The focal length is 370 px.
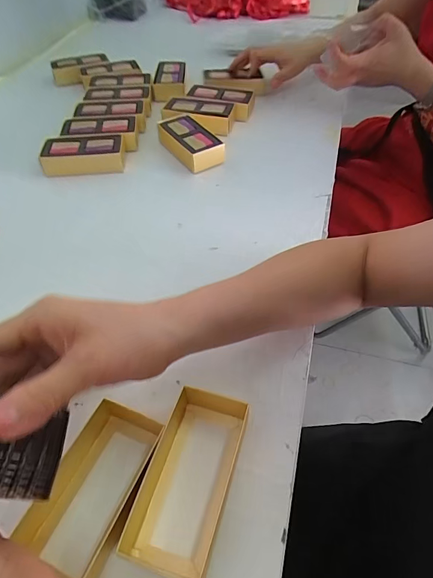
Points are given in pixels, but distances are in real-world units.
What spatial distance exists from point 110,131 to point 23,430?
1.582 ft

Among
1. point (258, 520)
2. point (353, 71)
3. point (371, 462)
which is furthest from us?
point (353, 71)

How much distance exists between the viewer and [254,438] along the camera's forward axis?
29.7 cm

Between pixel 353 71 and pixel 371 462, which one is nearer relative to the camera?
pixel 371 462

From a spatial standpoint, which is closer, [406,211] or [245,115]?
[245,115]

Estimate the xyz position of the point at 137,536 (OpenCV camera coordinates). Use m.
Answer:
(-0.054, 0.168, 0.251)

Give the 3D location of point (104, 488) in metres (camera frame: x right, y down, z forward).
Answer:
(-0.088, 0.157, 0.291)

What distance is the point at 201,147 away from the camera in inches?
20.70

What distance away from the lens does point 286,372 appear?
13.12 inches

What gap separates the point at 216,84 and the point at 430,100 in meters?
0.353

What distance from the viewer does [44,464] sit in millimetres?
191

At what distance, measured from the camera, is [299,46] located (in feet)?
2.546

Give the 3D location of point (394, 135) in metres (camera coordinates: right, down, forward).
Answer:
(0.403, -0.347, 0.837)

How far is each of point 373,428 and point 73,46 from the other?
3.877ft

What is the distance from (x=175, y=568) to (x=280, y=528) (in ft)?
0.244

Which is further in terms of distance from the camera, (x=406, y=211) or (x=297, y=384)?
(x=406, y=211)

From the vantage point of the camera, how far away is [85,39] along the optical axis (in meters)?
1.010

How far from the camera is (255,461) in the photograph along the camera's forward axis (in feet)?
0.939

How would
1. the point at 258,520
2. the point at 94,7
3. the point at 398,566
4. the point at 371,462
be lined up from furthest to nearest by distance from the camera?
the point at 94,7, the point at 371,462, the point at 398,566, the point at 258,520

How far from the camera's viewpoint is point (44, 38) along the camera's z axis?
2.762ft

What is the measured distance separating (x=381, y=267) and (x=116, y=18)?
991 mm

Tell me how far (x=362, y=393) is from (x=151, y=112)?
0.931 metres

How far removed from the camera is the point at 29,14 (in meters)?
0.803
